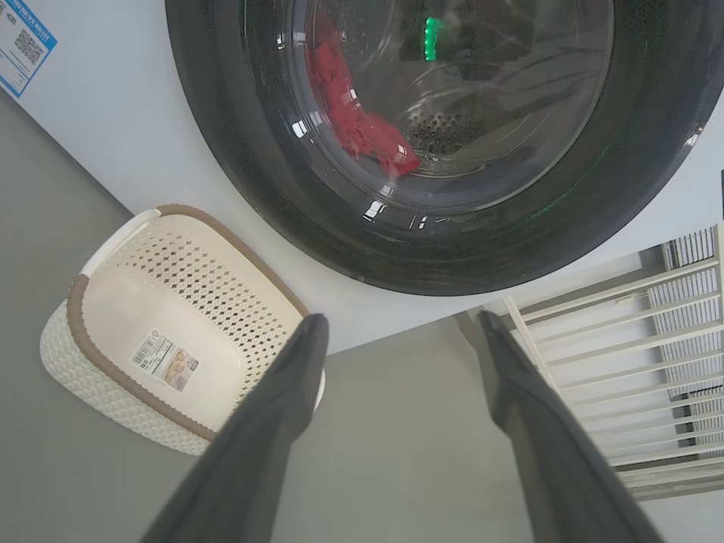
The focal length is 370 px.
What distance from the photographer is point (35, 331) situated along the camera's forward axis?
0.409 meters

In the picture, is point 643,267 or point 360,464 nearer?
point 360,464

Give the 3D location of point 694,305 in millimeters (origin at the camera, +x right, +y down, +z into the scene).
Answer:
(1383, 140, 1372)

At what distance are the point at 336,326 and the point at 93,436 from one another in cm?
32.0

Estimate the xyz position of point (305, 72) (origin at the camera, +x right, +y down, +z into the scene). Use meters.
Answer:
(-0.059, -0.210, 0.406)

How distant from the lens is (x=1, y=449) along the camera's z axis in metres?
0.349

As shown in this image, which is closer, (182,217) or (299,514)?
(182,217)

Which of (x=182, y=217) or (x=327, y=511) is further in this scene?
(x=327, y=511)

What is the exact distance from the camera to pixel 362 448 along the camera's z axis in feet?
2.547

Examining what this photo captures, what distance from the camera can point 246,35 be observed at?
1.138 feet

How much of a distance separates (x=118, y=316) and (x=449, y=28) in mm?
513

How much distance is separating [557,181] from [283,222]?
29.6 cm

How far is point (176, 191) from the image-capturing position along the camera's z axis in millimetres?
486

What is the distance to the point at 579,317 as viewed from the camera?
1.610m

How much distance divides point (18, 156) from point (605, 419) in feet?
8.046

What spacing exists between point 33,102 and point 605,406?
237.2 cm

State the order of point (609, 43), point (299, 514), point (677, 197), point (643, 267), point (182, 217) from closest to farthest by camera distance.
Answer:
1. point (609, 43)
2. point (677, 197)
3. point (182, 217)
4. point (299, 514)
5. point (643, 267)

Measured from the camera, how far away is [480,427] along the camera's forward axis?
4.612ft

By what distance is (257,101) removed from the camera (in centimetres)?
37.4

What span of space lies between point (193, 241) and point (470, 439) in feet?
3.846

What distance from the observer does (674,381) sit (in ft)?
5.160

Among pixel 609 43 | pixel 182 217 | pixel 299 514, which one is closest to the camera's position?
pixel 609 43

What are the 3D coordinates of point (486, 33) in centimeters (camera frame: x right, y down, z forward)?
(12.8, -24.4, 37.4)
